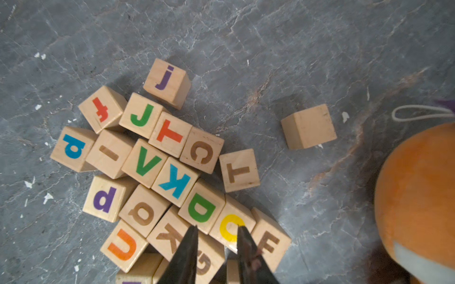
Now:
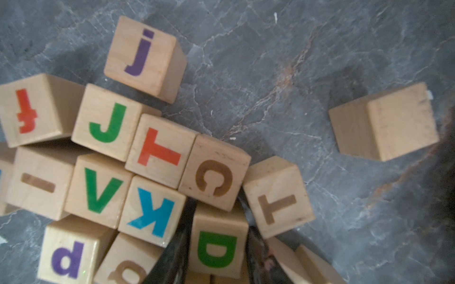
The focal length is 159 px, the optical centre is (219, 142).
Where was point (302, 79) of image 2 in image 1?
[264, 100]
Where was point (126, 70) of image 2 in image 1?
[156, 86]
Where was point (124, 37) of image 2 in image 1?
[157, 69]
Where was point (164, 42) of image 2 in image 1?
[178, 72]
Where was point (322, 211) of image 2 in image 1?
[277, 189]
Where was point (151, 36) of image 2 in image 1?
[171, 69]
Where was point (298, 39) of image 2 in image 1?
[261, 75]
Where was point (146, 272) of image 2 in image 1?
[154, 211]
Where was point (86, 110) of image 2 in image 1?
[130, 107]
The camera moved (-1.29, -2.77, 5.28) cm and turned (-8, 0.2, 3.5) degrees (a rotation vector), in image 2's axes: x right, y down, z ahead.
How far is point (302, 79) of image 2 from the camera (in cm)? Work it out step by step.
Same point in image 1: (264, 100)
Lens distortion: small
With the camera's turn undone = (264, 100) rotated by (8, -0.2, -3.5) degrees = (262, 72)
Disparity in x = 262 - 302 = -40 px
Pixels from centre = 262 - 219 = 43 px
Depth = (focal length * move right - pixels from centre * move ahead) / disparity = (159 * (-1.29) - 43 * 5.28) / (-40) = (-205.11 - 227.04) / (-40) = -432.15 / (-40) = 10.8 cm
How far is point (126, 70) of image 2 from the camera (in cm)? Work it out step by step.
Same point in image 1: (156, 86)
Lens distortion: small, but non-square pixels can throw off triangulation
Estimated depth: about 8.0 cm
